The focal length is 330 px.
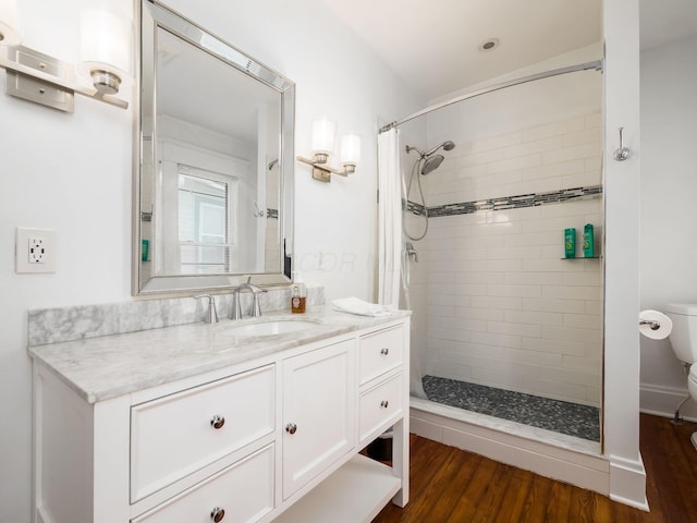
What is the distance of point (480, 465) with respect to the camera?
179 centimetres

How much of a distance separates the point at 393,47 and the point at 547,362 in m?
2.57

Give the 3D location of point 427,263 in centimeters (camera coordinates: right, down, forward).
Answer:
(71, 1, 297)

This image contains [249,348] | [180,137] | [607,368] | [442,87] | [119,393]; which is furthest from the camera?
[442,87]

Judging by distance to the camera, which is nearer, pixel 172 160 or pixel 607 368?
pixel 172 160

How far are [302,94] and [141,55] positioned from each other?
2.70 feet

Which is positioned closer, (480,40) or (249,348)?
(249,348)

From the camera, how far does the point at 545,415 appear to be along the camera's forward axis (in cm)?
218

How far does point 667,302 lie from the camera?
234 cm

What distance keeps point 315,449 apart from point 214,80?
146 centimetres

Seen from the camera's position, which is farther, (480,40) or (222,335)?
(480,40)

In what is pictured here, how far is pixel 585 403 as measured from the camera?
7.77 ft

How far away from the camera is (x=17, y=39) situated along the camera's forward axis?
841mm

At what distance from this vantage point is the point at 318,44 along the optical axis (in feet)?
6.17

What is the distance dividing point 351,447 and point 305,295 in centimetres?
68

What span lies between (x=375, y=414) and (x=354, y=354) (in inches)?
12.0

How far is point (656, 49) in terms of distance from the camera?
7.88 feet

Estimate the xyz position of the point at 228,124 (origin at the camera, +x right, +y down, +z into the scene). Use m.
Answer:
(-0.52, -0.59, 1.43)

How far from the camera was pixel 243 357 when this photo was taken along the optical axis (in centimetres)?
81

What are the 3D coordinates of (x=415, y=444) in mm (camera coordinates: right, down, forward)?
(411, 1119, 2023)

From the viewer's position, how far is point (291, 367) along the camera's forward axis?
3.13 feet

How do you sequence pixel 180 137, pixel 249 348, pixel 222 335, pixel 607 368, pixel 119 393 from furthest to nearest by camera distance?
pixel 607 368 → pixel 180 137 → pixel 222 335 → pixel 249 348 → pixel 119 393

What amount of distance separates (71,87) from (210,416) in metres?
1.00
